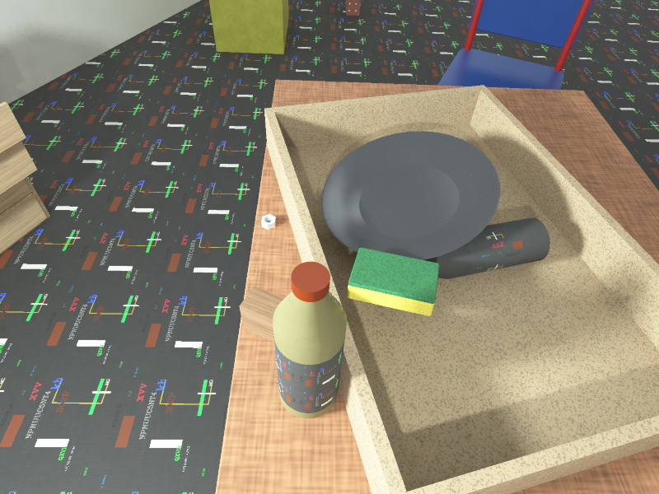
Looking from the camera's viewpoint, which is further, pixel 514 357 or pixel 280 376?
pixel 514 357

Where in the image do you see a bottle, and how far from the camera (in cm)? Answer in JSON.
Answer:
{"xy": [309, 342], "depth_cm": 36.6}

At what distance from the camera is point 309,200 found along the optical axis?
0.696 meters

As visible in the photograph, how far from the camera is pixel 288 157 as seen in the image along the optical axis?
0.648 meters

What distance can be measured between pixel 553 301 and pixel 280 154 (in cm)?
42.2

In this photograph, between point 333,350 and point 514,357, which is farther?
point 514,357

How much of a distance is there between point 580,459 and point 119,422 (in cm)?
125.3

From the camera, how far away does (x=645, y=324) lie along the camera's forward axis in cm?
55.6

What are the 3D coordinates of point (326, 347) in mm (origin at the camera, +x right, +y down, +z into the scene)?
(-2, 82, 371)

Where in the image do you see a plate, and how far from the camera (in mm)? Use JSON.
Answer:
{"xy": [411, 195], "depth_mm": 632}

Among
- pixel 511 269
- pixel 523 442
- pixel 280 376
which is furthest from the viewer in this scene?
pixel 511 269

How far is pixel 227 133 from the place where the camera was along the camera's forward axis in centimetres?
225.2

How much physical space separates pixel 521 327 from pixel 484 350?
0.205ft

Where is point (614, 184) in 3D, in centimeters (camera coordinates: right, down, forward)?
(48.0, -10.6, 75.9)

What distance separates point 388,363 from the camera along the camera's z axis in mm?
517

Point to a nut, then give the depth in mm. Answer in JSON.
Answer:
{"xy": [268, 219], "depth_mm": 663}

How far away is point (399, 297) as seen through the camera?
19.44 inches

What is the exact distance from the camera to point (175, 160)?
209.1 cm

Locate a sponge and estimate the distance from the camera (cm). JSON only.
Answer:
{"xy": [394, 281], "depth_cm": 50.2}

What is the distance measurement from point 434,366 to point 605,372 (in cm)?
19.9

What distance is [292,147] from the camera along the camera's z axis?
78.4cm
